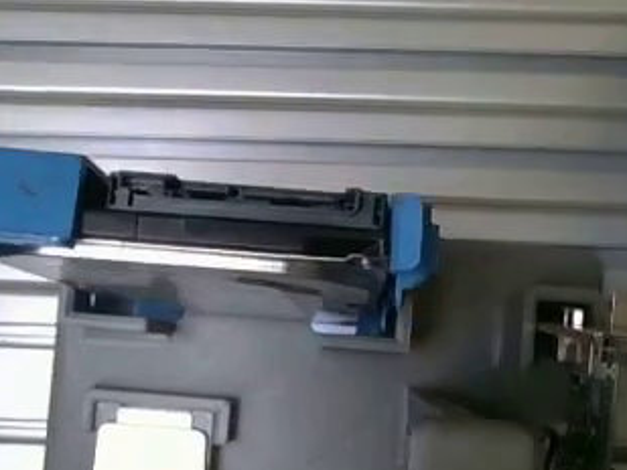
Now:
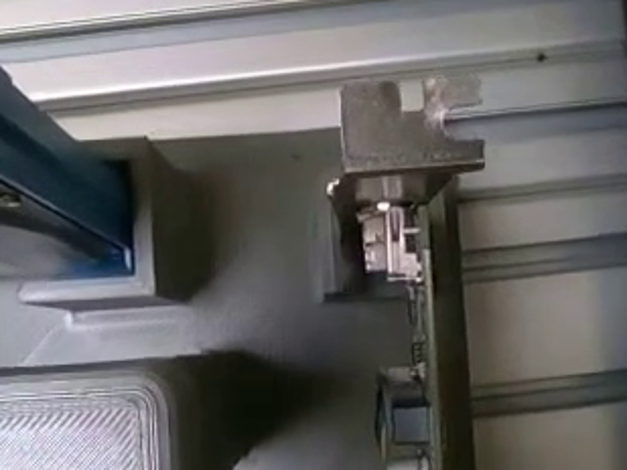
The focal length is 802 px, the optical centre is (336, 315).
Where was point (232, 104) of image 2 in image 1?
[447, 214]
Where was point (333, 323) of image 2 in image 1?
[501, 381]
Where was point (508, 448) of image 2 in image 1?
out of view
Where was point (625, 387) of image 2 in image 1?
out of view
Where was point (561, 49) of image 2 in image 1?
out of view
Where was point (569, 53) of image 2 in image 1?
out of view
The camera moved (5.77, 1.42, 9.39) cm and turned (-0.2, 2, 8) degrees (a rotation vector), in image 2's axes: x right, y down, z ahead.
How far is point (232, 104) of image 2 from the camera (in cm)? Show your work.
Match in image 1: (447, 214)
Lens distortion: small
Corrected for the turn = (447, 214) rotated by (0.2, -2, -8) degrees = (403, 199)
Shift in x = 403 - 232 = 171 px
Pixels from centre = 403 - 336 = 67 px
Depth = (focal length * move right - pixels from centre * move ahead) / shift = (802 * 5.77 - 67 * 9.39) / 171 = (4627.54 - 629.13) / 171 = 3998.41 / 171 = 23.4 cm
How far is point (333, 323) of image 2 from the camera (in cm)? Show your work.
Match in image 1: (501, 381)
Lens distortion: small
Corrected for the turn = (501, 381) rotated by (0.2, -2, -8) degrees = (479, 356)
Shift in x = 479 - 333 = 146 px
Pixels from centre = 479 - 336 = 143 px
Depth = (focal length * move right - pixels from centre * move ahead) / shift = (802 * 5.77 - 143 * 9.39) / 146 = (4627.54 - 1342.77) / 146 = 3284.77 / 146 = 22.5 cm
